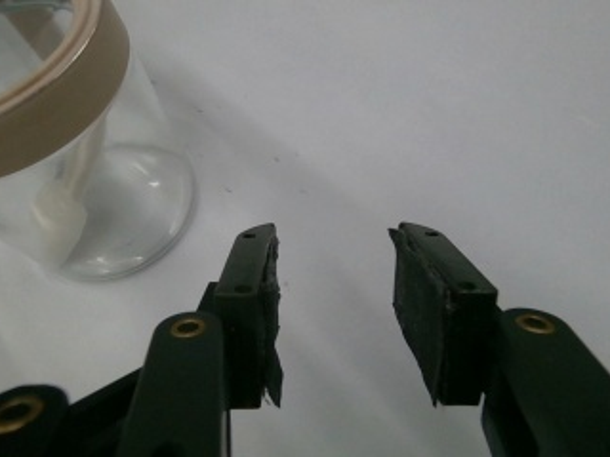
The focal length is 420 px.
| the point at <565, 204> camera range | 17.9 centimeters |
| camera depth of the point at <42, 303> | 17.1 centimeters |
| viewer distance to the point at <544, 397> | 5.2 centimeters |
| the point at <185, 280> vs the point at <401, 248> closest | the point at <401, 248> |
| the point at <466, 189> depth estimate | 18.5 centimeters |
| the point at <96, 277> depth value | 17.5 centimeters |
